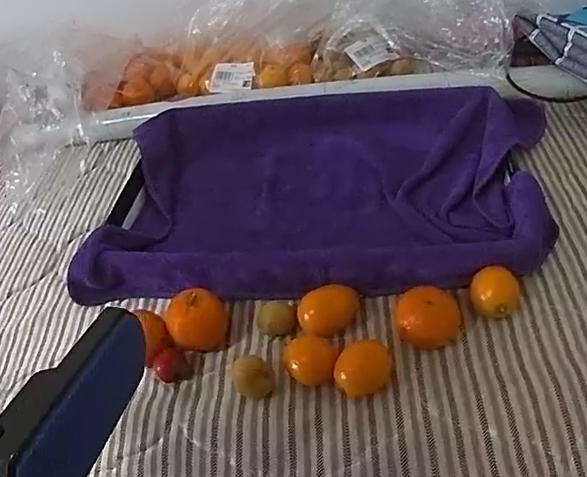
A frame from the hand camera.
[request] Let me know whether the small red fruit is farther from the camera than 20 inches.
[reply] no
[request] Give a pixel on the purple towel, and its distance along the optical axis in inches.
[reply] (x=312, y=194), 18.1 inches
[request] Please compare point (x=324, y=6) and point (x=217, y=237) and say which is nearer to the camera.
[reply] point (x=217, y=237)
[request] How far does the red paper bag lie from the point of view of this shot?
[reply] No red paper bag in view, so I can't say.
